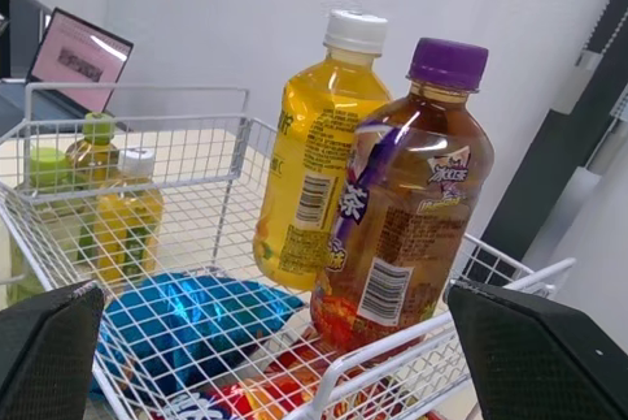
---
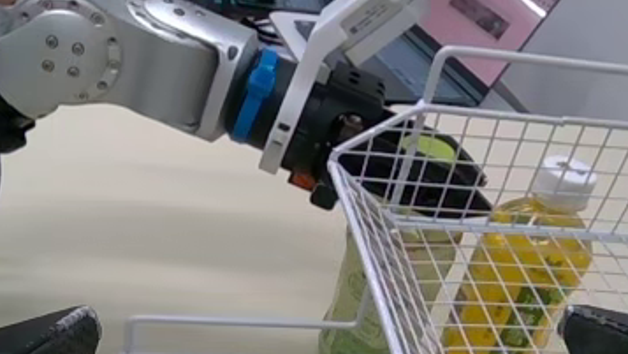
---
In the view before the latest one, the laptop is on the left.
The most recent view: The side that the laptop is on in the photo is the right.
